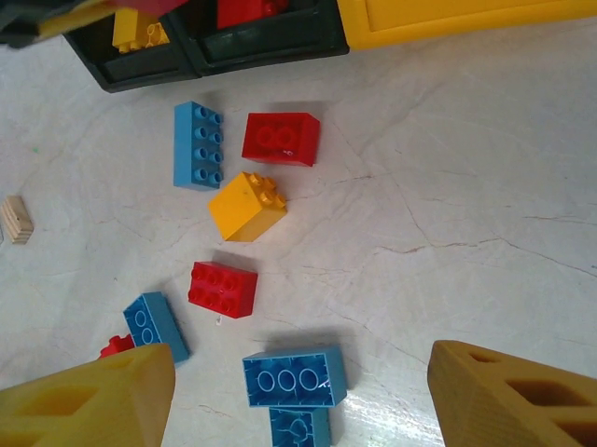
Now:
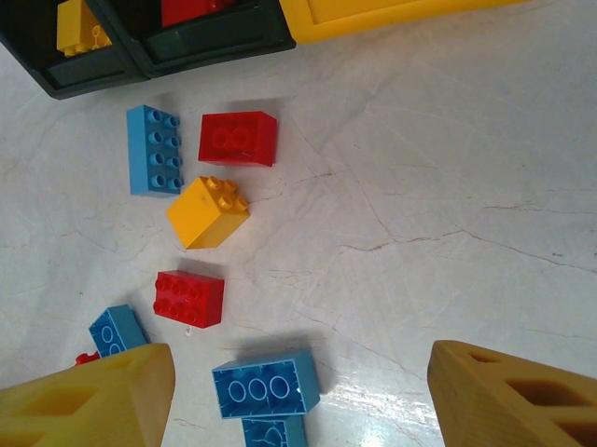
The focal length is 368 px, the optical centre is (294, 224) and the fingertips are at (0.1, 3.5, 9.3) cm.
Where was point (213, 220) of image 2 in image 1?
[254, 214]
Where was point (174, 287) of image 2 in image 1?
[210, 277]
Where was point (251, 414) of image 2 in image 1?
[279, 404]
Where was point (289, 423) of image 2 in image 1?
[316, 415]
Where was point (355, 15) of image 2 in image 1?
[411, 24]
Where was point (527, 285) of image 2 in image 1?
[563, 295]
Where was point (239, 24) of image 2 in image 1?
[295, 29]
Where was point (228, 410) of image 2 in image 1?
[256, 398]
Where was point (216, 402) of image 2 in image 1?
[245, 391]
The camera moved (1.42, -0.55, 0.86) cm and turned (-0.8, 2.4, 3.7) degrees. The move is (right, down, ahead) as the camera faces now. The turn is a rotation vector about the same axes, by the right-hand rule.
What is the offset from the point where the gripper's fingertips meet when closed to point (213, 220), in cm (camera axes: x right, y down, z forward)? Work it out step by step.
In image 1: (254, 214)
Lens distortion: small
With the camera's turn undone = (254, 214) rotated by (0.8, -2.4, -3.7) degrees = (238, 212)
Parallax in x = 238 - 213 = 25 px
Pixels from centre = 238 - 294 = -56 px
Depth = (focal length · move right - pixels from centre · move ahead) / parallax = (368 · 1.42 - (-56) · 0.86) / 25 = (522.56 - (-48.16)) / 25 = 570.72 / 25 = 22.8 cm
Right of the camera = (x - centre x) · depth / focal length = (213 - 294) · 22.8 / 368 = -5.0 cm
Down from the camera = (y - centre y) · depth / focal length = (220 - 224) · 22.8 / 368 = -0.2 cm
From the fingertips = (right, down, depth) - fingertips = (-5.0, -0.2, 22.8) - (0.1, 3.5, 9.3) = (-5.1, -3.7, 13.5) cm
Between the fingers? no
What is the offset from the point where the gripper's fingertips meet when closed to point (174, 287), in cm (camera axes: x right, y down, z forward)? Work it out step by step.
In image 1: (210, 277)
Lens distortion: small
With the camera's turn undone = (210, 277) rotated by (0.8, -2.4, -3.7) degrees = (197, 278)
Parallax in x = 197 - 174 = 23 px
Pixels from centre = 197 - 294 = -97 px
Depth = (focal length · move right - pixels from centre · move ahead) / parallax = (368 · 1.42 - (-97) · 0.86) / 23 = (522.56 - (-83.42)) / 23 = 605.98 / 23 = 26.3 cm
Right of the camera = (x - centre x) · depth / focal length = (174 - 294) · 26.3 / 368 = -8.6 cm
Down from the camera = (y - centre y) · depth / focal length = (287 - 224) · 26.3 / 368 = 4.5 cm
From the fingertips = (right, down, depth) - fingertips = (-8.6, 4.5, 26.3) - (0.1, 3.5, 9.3) = (-8.7, 1.0, 17.0) cm
Between the fingers? no
